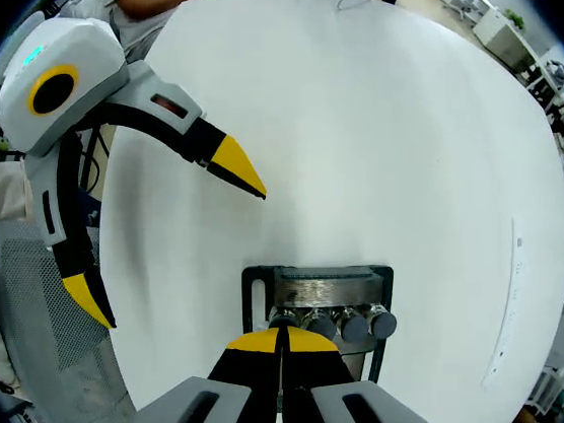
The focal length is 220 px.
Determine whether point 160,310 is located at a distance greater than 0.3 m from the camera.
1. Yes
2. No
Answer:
2. No
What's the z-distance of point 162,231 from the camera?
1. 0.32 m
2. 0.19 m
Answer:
2. 0.19 m
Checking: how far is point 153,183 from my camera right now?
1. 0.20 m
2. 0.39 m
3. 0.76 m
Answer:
1. 0.20 m
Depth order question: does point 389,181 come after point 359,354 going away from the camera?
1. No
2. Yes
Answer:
2. Yes
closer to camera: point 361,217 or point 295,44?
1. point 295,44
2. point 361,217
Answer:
2. point 361,217
